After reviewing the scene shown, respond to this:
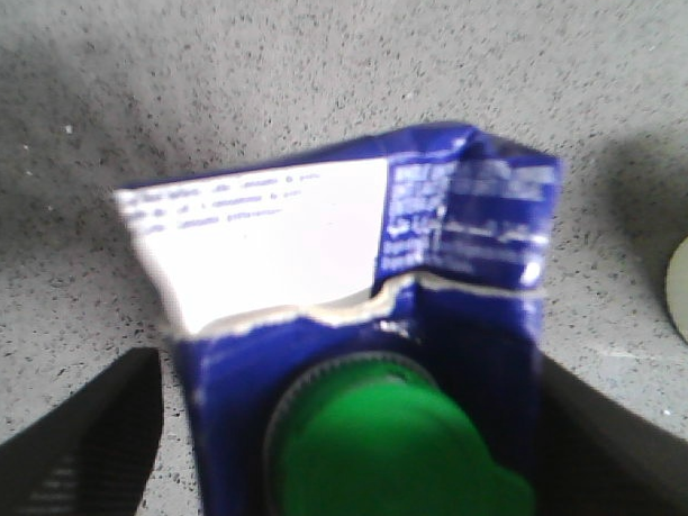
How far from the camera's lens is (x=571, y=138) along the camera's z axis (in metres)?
0.320

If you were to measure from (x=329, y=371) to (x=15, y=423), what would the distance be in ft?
0.750

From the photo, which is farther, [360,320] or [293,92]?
[293,92]

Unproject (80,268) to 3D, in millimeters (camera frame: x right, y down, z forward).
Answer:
(-126, 5, 265)

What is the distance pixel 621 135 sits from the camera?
326 mm

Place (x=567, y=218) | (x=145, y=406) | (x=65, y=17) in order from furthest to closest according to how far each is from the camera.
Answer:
(x=567, y=218) > (x=65, y=17) > (x=145, y=406)

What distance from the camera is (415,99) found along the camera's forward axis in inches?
12.06

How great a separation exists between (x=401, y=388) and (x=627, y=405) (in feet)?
0.903

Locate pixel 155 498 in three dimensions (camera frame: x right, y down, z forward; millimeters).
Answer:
(-87, 110, 260)

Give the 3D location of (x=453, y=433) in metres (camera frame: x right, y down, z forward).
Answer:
(0.016, 0.026, 0.084)

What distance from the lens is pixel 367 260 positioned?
0.089 meters

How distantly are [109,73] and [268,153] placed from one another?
0.089m

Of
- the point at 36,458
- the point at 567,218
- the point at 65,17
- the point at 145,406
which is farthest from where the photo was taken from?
the point at 567,218

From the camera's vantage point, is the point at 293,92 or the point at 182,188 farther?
the point at 293,92

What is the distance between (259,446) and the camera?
0.292ft

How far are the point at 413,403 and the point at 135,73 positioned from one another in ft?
0.841

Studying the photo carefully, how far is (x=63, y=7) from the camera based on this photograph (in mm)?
277

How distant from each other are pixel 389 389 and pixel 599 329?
0.264m

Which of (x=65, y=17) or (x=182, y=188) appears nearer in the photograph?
(x=182, y=188)

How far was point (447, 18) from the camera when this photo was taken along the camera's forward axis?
0.316m

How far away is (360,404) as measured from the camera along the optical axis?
82 mm

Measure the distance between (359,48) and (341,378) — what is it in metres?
0.257

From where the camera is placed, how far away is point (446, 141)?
3.39 inches
